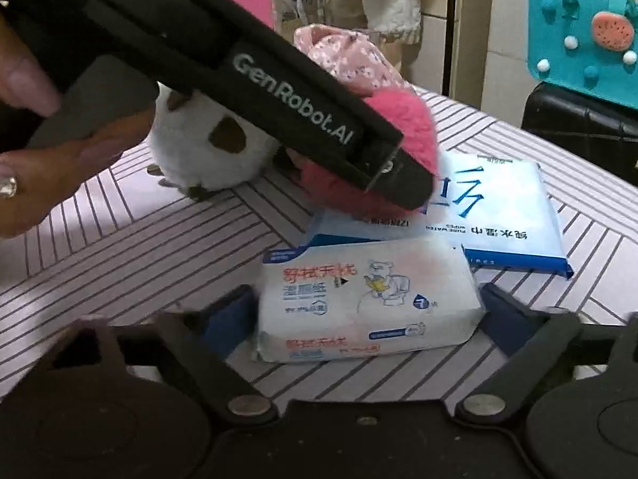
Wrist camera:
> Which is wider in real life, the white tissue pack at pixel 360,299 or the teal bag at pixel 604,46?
teal bag
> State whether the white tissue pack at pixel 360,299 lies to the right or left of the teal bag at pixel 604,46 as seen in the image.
left
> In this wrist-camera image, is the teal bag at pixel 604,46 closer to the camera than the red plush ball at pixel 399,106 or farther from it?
farther
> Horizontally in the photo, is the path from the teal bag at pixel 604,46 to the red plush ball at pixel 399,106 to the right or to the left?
left
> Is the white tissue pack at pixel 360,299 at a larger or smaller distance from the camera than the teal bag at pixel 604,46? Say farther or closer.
closer
